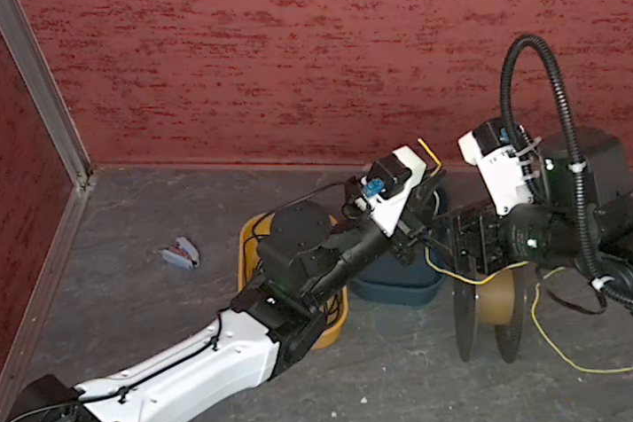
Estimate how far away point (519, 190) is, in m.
0.64
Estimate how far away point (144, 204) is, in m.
1.19
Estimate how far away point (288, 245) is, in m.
0.58
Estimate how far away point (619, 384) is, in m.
0.96
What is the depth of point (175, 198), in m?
1.21
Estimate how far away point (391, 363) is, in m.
0.98
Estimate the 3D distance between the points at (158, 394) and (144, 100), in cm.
77.7
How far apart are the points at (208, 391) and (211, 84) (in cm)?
70.7
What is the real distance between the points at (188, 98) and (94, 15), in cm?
20.1
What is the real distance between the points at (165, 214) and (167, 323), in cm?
23.8
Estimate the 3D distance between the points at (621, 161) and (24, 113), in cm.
97.9
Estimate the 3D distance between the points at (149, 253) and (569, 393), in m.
0.73
